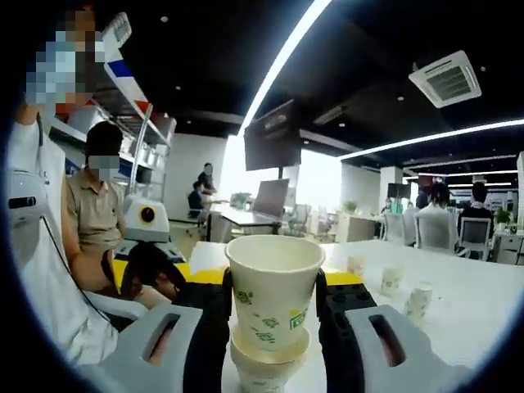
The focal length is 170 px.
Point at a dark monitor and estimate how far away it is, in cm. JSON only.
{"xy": [270, 201], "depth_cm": 111.7}
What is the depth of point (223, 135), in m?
5.100
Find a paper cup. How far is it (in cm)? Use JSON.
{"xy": [272, 304], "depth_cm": 8.9}
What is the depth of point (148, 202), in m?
0.214
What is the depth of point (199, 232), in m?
3.699
